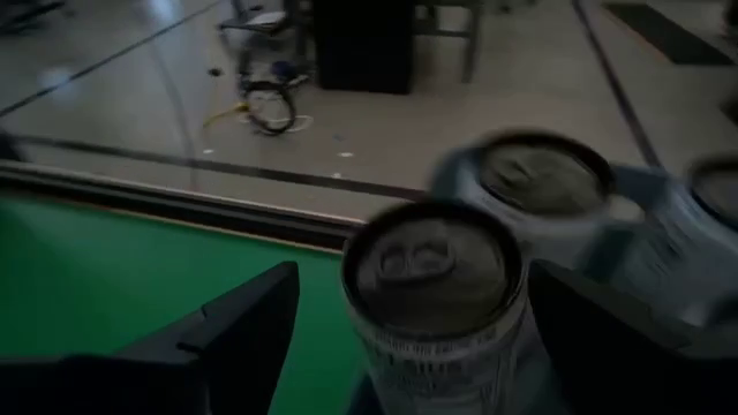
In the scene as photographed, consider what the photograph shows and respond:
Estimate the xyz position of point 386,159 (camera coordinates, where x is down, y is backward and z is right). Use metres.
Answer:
(-0.247, -1.851, 0.074)

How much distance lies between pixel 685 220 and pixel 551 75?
274.1cm

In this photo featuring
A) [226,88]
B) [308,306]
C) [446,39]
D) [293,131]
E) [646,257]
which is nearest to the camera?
[646,257]

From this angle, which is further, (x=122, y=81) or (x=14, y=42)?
(x=14, y=42)

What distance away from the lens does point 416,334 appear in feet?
0.303

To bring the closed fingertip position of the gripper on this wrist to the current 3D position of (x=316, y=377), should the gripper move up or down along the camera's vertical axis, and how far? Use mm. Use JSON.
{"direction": "down", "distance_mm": 92}

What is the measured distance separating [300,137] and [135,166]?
2.731 feet

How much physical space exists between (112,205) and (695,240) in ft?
1.454

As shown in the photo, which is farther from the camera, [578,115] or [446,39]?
[446,39]

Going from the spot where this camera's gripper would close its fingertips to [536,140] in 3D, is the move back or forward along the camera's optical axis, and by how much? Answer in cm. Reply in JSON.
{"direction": "forward", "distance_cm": 5.0}

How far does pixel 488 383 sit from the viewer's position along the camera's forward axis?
0.107 metres

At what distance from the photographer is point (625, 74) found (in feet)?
8.074

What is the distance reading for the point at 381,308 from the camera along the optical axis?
3.92 inches

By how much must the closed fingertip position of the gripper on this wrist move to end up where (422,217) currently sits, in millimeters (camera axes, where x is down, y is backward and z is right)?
(-16, -10, 6)

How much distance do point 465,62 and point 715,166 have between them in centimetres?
263.0

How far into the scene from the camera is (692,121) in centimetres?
202.8

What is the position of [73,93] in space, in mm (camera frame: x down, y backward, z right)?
(-770, -2460, -1986)

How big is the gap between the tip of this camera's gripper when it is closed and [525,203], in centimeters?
5.6

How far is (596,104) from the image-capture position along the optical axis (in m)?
2.191

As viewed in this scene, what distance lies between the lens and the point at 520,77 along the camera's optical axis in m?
2.466

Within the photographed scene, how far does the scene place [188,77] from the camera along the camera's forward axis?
2.595 meters

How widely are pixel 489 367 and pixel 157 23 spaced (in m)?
4.298

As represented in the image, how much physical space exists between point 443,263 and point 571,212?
5.7 centimetres

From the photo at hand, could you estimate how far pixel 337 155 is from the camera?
1.885m

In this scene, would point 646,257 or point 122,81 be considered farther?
point 122,81

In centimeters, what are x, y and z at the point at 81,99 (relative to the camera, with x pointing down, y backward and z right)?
(-71.5, -240.4, -188.8)

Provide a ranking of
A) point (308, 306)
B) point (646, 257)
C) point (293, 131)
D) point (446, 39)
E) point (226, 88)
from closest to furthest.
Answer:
point (646, 257) → point (308, 306) → point (293, 131) → point (226, 88) → point (446, 39)
